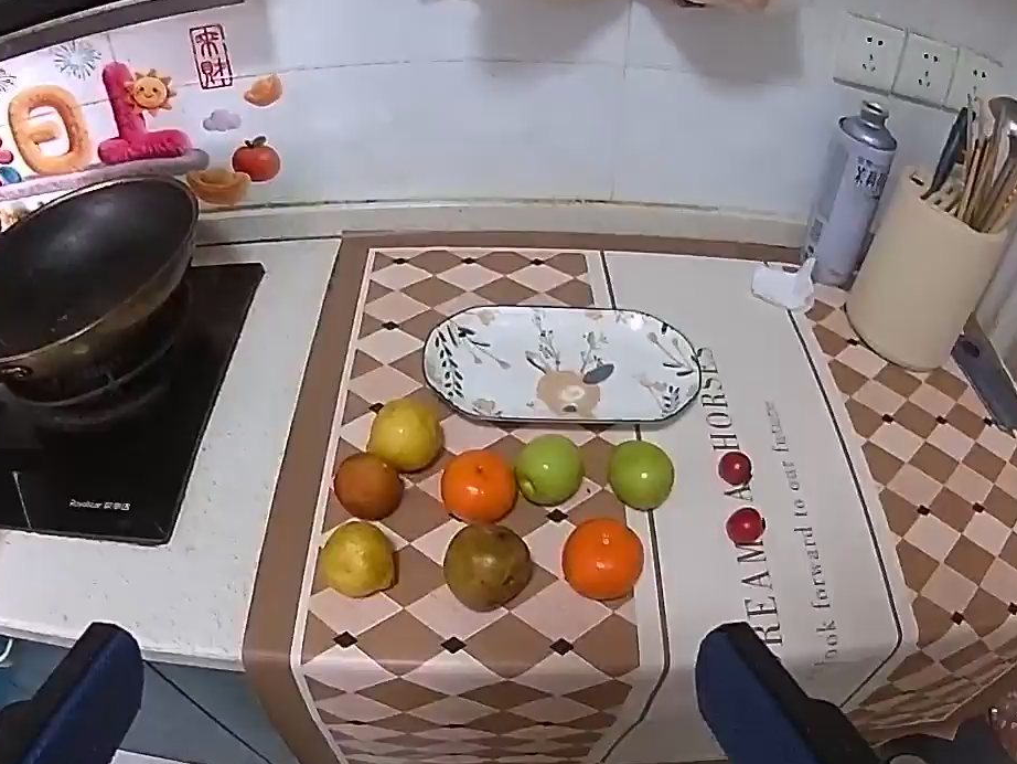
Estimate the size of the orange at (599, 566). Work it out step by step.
Physical size ≈ 6.3 cm
Endpoints: (589, 597), (615, 520)
Apparent size = sqrt((615 - 589)^2 + (597 - 520)^2) = 81 px
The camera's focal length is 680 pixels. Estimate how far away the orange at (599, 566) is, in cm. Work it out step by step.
Depth = focal length * physical size / apparent size = 680 * 6.3 / 81 = 52.9 cm
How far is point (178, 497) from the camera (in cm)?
60.2
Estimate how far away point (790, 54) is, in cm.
60.9
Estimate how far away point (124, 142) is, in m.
0.763
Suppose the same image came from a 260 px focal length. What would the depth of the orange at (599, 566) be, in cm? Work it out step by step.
Depth = focal length * physical size / apparent size = 260 * 6.3 / 81 = 20.2 cm
